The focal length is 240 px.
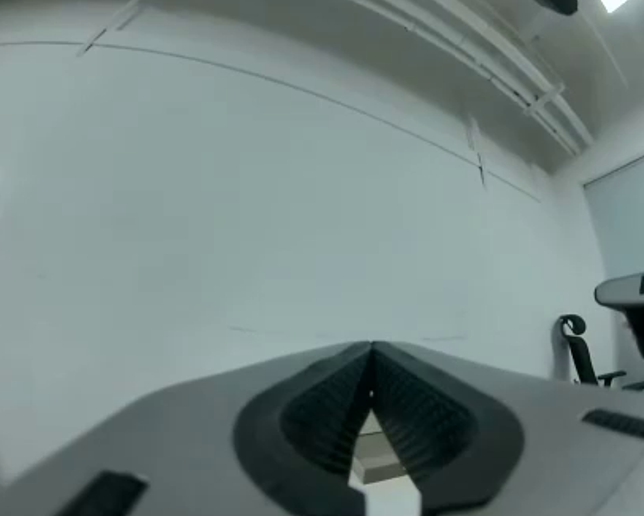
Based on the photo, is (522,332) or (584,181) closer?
(522,332)

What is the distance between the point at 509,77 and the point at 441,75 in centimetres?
64.5

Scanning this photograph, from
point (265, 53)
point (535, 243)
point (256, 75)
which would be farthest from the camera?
point (535, 243)

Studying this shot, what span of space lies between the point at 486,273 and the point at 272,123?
50.15 inches

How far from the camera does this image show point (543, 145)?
1.856m

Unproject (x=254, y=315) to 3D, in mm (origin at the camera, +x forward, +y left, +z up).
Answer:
(744, 208, -176)

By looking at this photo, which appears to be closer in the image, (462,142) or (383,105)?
(383,105)

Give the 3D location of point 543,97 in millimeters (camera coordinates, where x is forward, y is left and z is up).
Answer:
(1075, -1626, 1185)

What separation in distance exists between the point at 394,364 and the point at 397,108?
150.9 centimetres

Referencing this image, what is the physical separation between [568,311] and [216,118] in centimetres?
264.2

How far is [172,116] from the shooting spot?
783 millimetres

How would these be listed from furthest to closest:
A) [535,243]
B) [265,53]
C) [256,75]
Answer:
[535,243] → [265,53] → [256,75]

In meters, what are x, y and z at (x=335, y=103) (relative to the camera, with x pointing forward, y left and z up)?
(1.030, -0.044, 0.749)

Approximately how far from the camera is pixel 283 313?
2.525 ft

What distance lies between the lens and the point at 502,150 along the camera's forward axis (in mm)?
1508

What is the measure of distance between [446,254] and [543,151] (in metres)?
2.413

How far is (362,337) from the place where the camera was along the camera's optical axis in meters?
0.826

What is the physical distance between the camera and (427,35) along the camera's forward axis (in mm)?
975

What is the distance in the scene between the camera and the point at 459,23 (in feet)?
2.902

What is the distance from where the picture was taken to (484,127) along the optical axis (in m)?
1.515

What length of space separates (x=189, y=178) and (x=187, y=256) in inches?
10.57

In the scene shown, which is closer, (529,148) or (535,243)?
(535,243)

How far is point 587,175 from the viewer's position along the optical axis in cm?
139.3
